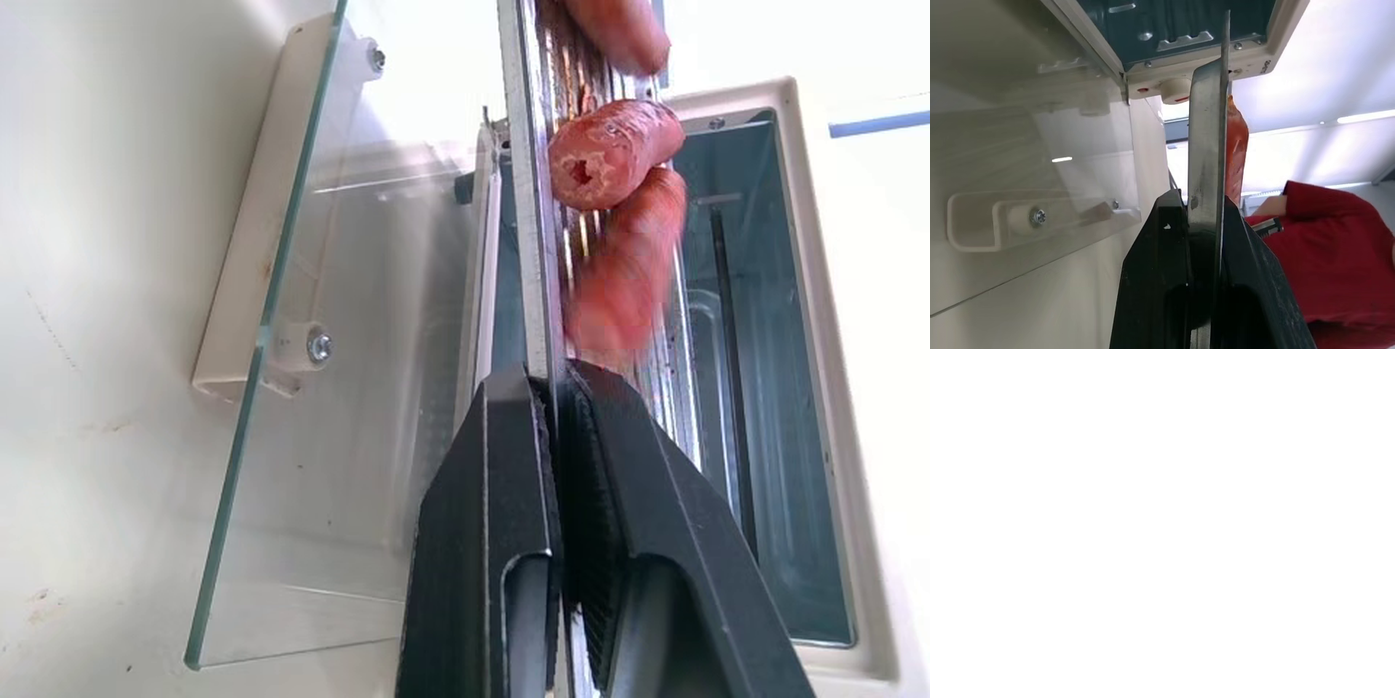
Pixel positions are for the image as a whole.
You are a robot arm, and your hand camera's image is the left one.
The surface at column 81, row 406 and the surface at column 201, row 179: which of them is farther from the lens? Answer: the surface at column 201, row 179
The surface at column 626, row 388 and the surface at column 48, row 35: which of them is farther from the lens? Answer: the surface at column 48, row 35
The surface at column 441, row 478 and the surface at column 209, row 171: which of them is farther from the lens? Answer: the surface at column 209, row 171
How much distance lies between the surface at column 81, row 406 and the surface at column 255, row 243, point to point? Answer: about 70 mm
From this vantage point, how far off is the surface at column 255, row 243? Answer: about 177 mm
What is the distance between the surface at column 209, row 171 and the surface at column 626, row 388, measured point to point? Answer: about 151 mm
Can you estimate how far the surface at column 201, row 179 is from the surface at column 441, row 478? Answer: about 145 mm
